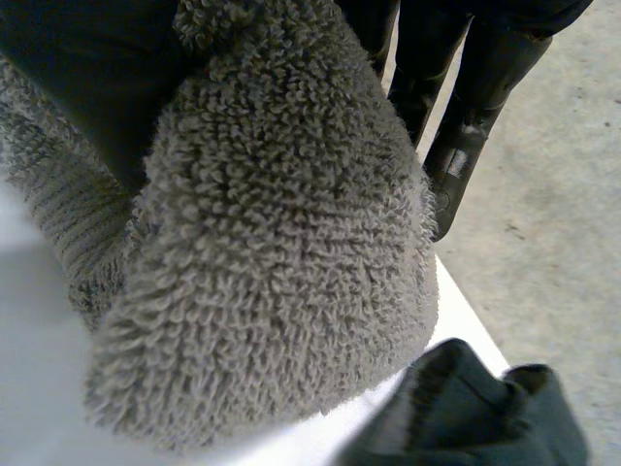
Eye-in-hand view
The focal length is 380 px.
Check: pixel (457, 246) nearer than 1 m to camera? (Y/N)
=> Y
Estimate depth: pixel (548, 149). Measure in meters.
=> approx. 0.50 m
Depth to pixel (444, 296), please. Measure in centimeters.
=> approx. 46 cm
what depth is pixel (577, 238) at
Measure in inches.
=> approx. 19 in
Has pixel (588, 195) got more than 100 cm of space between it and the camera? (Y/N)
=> N
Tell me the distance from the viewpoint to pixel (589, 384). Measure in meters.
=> approx. 0.51 m
